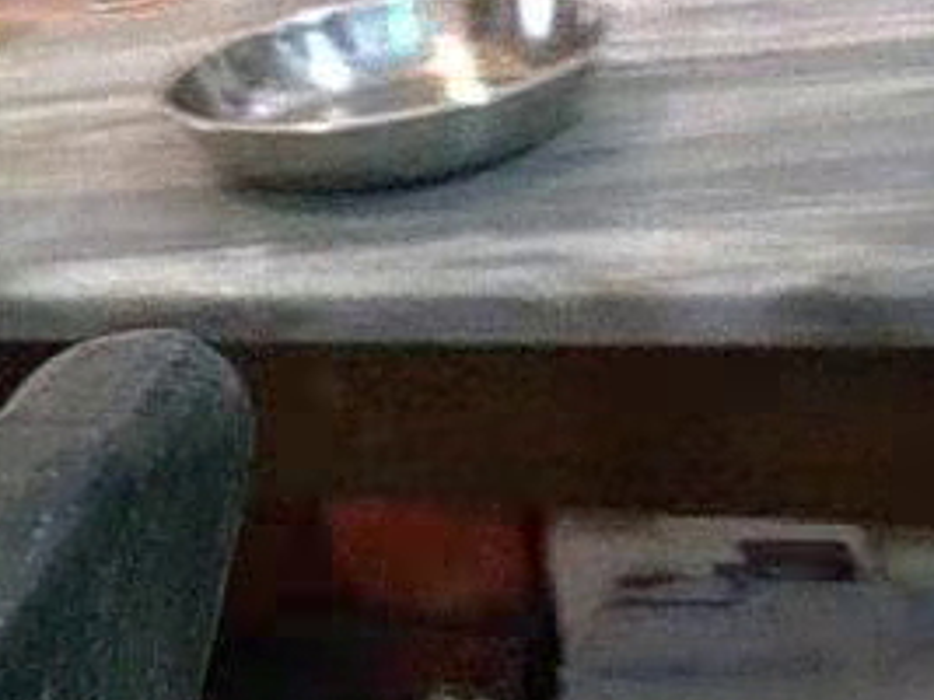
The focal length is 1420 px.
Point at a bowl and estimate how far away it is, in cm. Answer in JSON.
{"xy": [379, 82], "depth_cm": 51.4}
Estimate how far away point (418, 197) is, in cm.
43.3
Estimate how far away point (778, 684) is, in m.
0.855
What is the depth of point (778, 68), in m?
0.505
